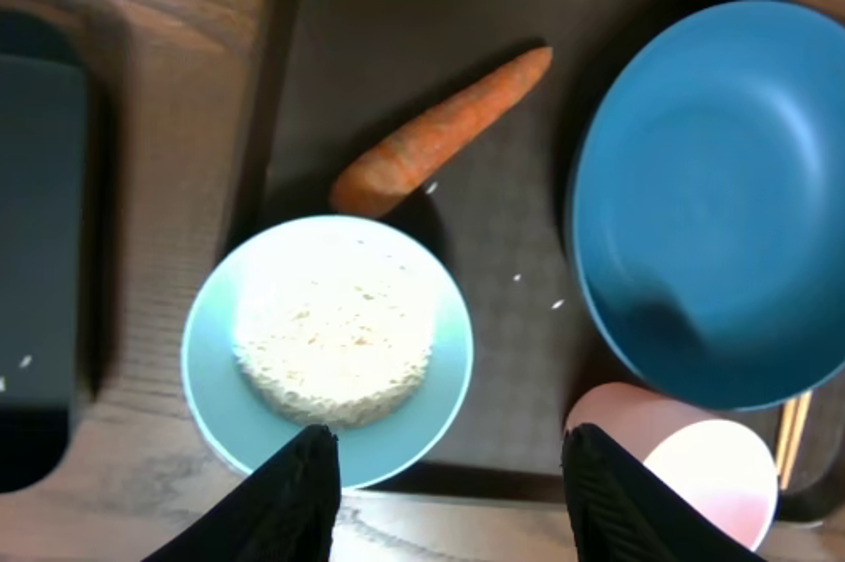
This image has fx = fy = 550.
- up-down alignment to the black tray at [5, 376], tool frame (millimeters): 83 down
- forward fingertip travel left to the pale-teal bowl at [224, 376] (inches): 5.0
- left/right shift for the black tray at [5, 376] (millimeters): 199 to the left
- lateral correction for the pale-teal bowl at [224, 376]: left
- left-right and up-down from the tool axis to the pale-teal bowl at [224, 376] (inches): 3.9 to the left, then 3.2 down
